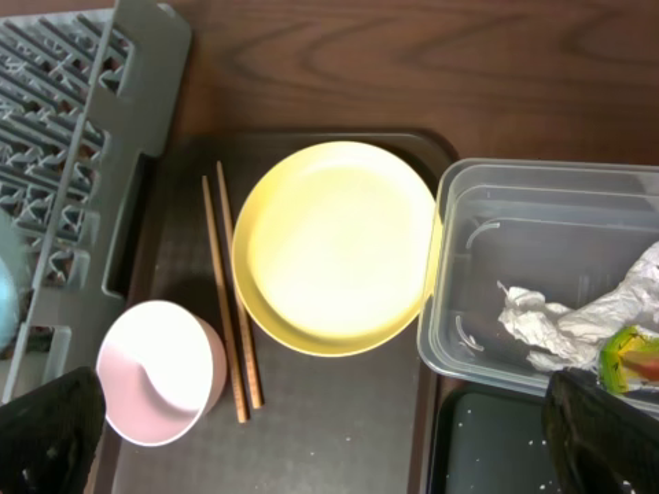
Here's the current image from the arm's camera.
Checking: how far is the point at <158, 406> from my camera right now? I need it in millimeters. ~410 mm
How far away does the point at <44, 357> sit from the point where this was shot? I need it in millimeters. ~389 mm
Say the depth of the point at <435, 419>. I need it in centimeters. ~34.4 cm
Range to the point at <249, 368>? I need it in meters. ~0.394 m
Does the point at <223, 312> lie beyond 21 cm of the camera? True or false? True
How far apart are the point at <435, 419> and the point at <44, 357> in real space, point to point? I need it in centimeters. ~34.1 cm
